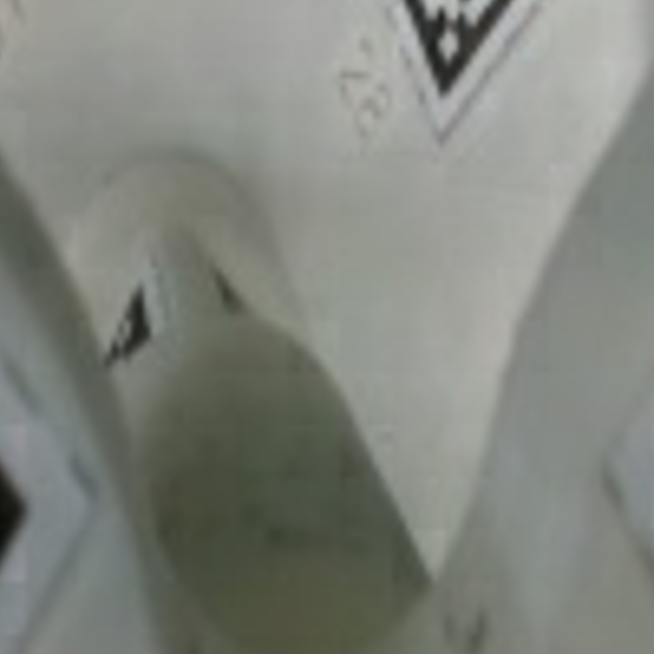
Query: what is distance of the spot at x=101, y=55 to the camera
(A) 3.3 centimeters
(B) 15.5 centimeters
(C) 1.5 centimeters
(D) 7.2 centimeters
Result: (B)
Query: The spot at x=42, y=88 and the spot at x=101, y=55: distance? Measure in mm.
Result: 9 millimeters
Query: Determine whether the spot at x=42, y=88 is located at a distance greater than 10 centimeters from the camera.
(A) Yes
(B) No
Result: (A)
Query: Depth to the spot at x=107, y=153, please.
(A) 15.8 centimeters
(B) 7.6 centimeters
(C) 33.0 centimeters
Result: (A)
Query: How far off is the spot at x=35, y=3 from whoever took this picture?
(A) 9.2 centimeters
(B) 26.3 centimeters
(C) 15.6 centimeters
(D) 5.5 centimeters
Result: (C)
